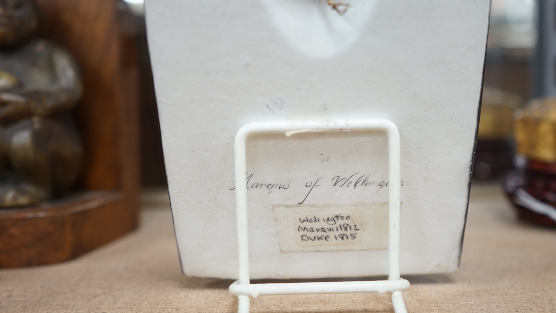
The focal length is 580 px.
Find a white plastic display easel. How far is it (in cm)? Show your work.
Location: (320, 286)
Edges: (318, 120), (322, 292)
Size in the image = √((322 − 318)² + (292 − 120)²) = 172 px
Actual size ≈ 6.2 cm
Depth = focal length × actual size ÷ size in the image = 580 × 6.2 ÷ 172 = 20.9 cm
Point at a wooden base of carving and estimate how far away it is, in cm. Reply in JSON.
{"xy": [34, 231], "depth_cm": 27.6}
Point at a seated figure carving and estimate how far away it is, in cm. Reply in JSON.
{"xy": [17, 108], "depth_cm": 28.8}
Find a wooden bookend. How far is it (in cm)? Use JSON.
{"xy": [100, 135], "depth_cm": 33.7}
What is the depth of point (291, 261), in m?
0.224
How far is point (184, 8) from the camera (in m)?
0.206
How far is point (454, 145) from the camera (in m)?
0.215
